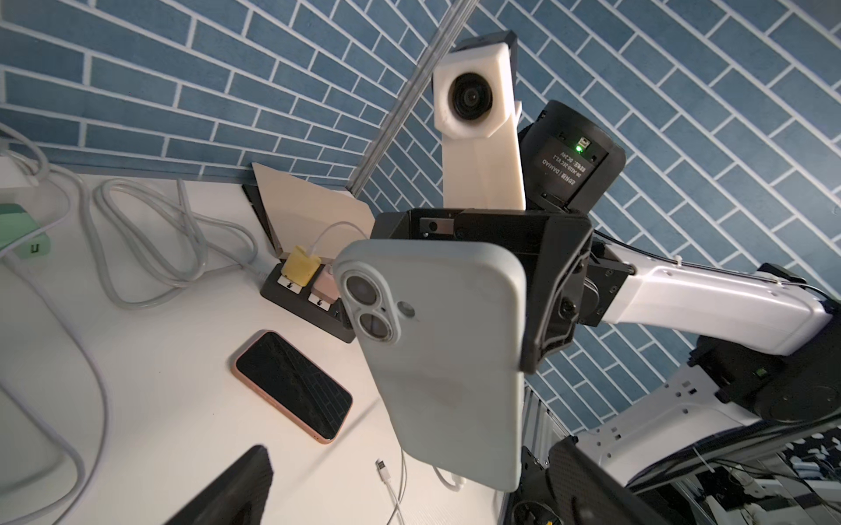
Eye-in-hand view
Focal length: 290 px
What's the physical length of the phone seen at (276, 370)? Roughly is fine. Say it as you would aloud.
six inches

